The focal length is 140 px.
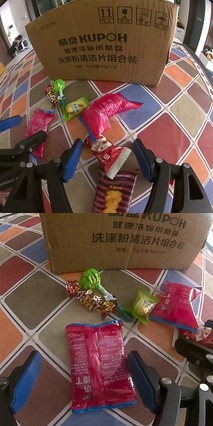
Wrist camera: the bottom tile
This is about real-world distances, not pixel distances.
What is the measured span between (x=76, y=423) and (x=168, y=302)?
5.87 inches

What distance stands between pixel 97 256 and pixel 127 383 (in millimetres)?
140

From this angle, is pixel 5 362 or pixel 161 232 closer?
pixel 5 362

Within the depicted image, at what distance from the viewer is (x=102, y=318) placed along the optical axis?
0.148 meters

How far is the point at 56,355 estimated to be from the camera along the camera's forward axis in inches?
4.91

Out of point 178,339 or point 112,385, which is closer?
point 112,385

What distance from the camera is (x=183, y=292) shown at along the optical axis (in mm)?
145

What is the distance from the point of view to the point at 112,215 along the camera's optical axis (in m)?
0.114

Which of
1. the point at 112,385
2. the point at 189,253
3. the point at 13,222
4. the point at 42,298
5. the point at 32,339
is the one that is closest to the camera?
the point at 112,385

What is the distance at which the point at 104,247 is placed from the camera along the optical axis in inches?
5.85

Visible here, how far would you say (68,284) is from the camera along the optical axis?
0.475 feet

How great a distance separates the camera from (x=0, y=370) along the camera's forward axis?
0.106 meters

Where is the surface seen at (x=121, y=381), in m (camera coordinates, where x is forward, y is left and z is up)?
(0.109, -0.014, -0.050)

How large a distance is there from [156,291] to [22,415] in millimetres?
208

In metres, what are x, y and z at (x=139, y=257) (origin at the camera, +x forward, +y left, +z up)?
(0.174, -0.046, 0.081)

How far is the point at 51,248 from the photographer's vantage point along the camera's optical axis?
13.2cm

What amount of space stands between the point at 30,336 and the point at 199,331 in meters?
0.182

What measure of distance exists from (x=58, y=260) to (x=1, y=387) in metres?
0.144

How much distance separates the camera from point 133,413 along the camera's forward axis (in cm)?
10.7

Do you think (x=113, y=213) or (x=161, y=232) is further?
(x=161, y=232)

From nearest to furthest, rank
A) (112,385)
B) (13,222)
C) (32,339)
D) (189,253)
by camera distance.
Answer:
(112,385)
(32,339)
(189,253)
(13,222)

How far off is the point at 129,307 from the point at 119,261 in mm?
63

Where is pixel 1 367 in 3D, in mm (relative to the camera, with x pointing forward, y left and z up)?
(108, 102, -49)
